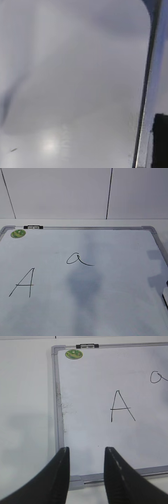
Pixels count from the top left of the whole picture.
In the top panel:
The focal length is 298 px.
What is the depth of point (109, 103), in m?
0.129
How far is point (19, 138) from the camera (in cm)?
13.5
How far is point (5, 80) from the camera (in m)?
0.127
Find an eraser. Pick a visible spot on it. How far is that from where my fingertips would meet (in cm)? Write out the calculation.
Where the fingertips would meet: pixel (67, 134), depth ≈ 12.1 cm
Eraser: pixel (72, 101), depth ≈ 12.9 cm
Forward = object depth − fingertip depth = 12.9 − 12.1 = 0.8 cm
Right of the fingertips ≈ 0.2 cm
Down from the fingertips ≈ -1.3 cm
Total distance = √(forward² + right² + down²) = √(0.8² + 0.2² + (-1.3)²) = 1.5 cm
